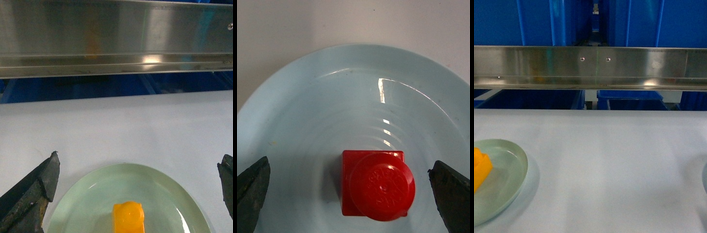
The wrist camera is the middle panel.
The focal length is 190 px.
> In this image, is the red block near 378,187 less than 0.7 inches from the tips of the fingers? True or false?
False.
